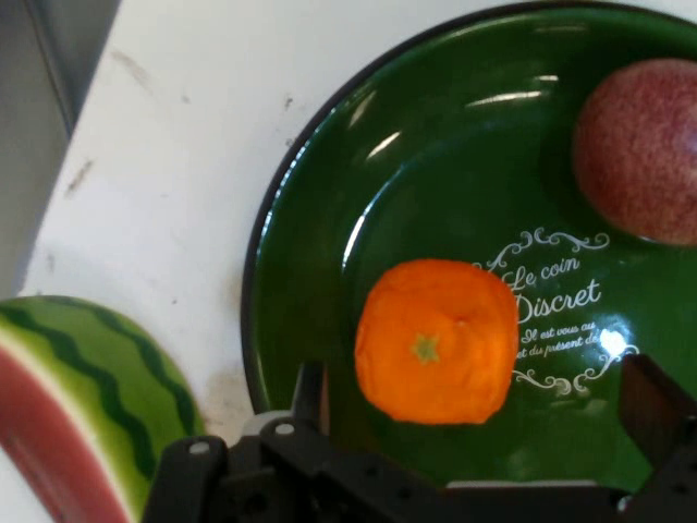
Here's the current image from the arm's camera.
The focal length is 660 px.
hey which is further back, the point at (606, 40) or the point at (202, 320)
the point at (202, 320)
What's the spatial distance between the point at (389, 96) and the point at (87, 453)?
17 cm
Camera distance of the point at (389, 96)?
26 cm
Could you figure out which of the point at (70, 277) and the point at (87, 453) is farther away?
the point at (70, 277)
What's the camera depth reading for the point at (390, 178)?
27 cm
